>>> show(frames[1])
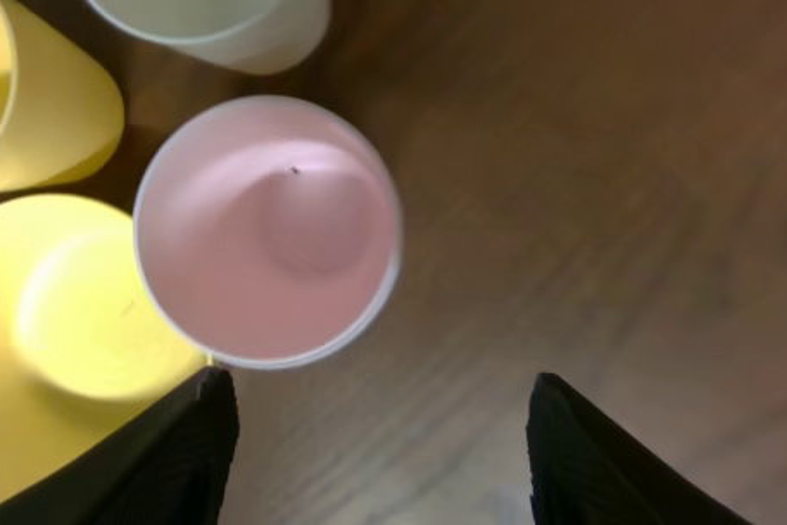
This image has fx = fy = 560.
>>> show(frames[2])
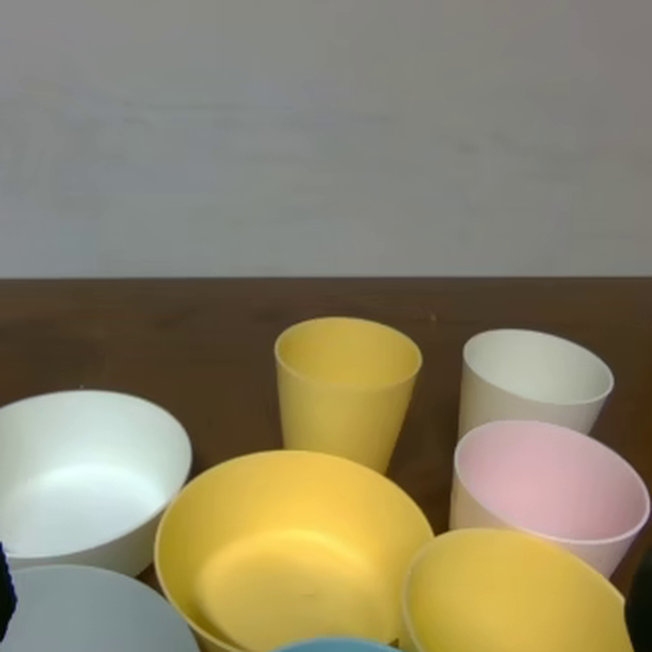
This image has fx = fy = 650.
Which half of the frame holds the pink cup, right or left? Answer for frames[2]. Right
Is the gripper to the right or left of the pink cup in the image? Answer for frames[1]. Right
